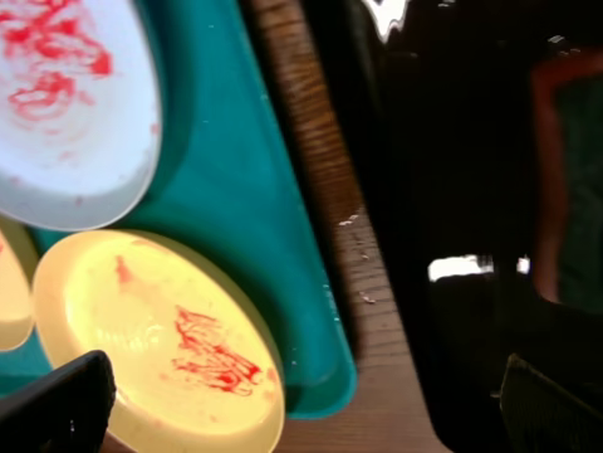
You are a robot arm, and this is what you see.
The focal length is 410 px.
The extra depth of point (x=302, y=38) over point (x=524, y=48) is 23 millimeters.
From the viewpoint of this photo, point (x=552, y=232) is 167 millimeters away.
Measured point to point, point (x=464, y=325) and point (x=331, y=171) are 101 millimeters apart.
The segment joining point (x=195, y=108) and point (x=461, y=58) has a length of 118 millimeters.
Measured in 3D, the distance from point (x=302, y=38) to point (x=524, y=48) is 82 millimeters.
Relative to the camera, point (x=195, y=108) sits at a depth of 193 millimeters.
